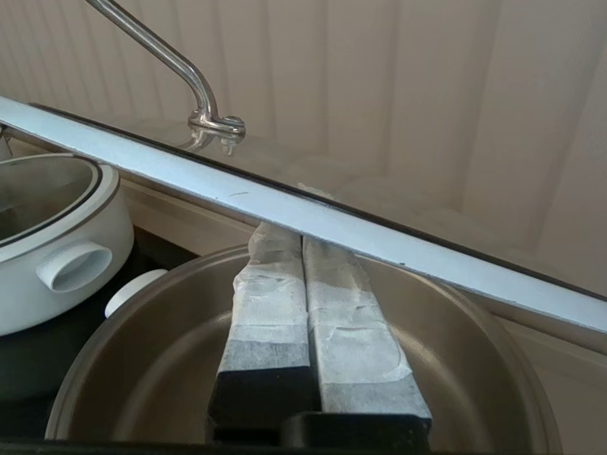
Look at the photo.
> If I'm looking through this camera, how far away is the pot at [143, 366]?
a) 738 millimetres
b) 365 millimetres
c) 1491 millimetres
b)
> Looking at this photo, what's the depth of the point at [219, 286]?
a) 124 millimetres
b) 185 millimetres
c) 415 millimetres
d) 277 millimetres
c)
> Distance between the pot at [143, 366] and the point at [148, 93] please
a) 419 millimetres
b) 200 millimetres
a)
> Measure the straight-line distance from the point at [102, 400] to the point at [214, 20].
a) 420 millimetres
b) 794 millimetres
a)
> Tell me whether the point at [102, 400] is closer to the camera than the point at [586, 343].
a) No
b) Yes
b)
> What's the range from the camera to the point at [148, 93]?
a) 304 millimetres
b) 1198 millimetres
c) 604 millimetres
c)
